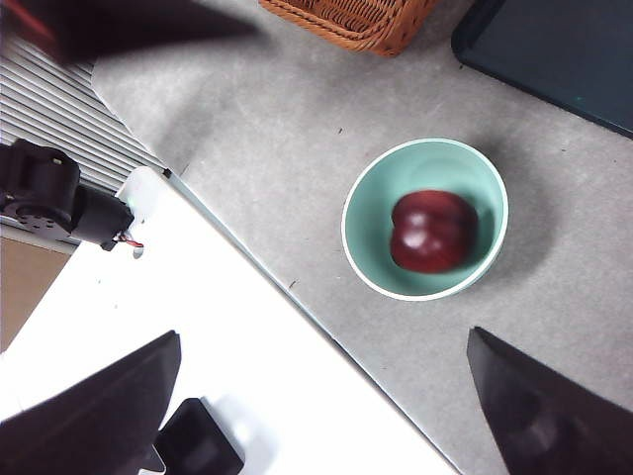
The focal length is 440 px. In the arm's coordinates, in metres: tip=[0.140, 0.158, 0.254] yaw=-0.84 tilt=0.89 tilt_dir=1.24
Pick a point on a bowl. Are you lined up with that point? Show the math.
Bowl: pixel (435, 159)
Spot straight below the gripper: (495, 388)
Error right in the picture ≈ -0.015 m
Error up in the picture ≈ 0.164 m
Picture right, in the arm's axes = (cos(yaw), sin(yaw)) = (cos(-0.84), sin(-0.84)) = (0.667, -0.745)
Picture up, in the arm's axes = (-sin(yaw), cos(yaw)) = (0.745, 0.667)
Move = error right × picture right + error up × picture up = -0.015 × (0.667, -0.745) + 0.164 × (0.745, 0.667) = (0.112, 0.121) m
Target = tip + move = (0.140, 0.158) + (0.112, 0.121) = (0.252, 0.279) m
Length of the move = √(0.112² + 0.121²) = 0.165 m
Lined up (within 0.02 m)? 0.165 ≥ 0.02, so no
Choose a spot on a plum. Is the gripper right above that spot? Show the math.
Plum: pixel (432, 232)
Spot straight below the gripper: (495, 388)
Error right in the picture ≈ -0.017 m
Error up in the picture ≈ 0.099 m
Picture right, in the arm's axes = (cos(yaw), sin(yaw)) = (cos(-0.84), sin(-0.84)) = (0.667, -0.745)
Picture up, in the arm's axes = (-sin(yaw), cos(yaw)) = (0.745, 0.667)
Move = error right × picture right + error up × picture up = -0.017 × (0.667, -0.745) + 0.099 × (0.745, 0.667) = (0.062, 0.079) m
Target = tip + move = (0.140, 0.158) + (0.062, 0.079) = (0.202, 0.237) m
Length of the move = √(0.062² + 0.079²) = 0.100 m
Lined up (within 0.02 m)? 0.100 ≥ 0.02, so no
